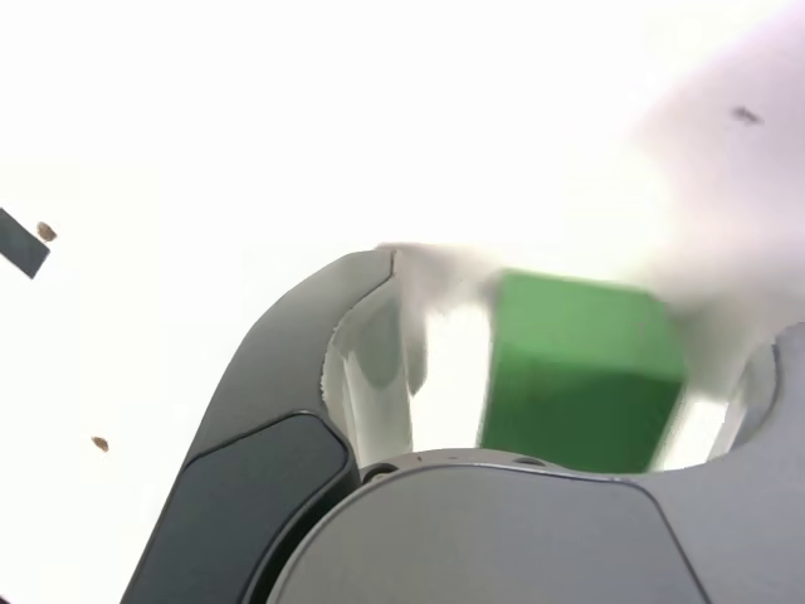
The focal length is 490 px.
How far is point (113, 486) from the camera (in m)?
0.239
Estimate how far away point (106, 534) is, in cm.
26.3
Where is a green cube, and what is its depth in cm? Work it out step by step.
Pixel: (580, 370)
Edges: (491, 362), (681, 388)
Size in the image = sqrt((681 - 491)^2 + (388 - 362)^2) = 192 px
Actual size ≈ 4.0 cm
Distance = focal length * actual size / size in the image = 490 * 4.0 / 192 = 10.2 cm
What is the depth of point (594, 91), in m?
0.113
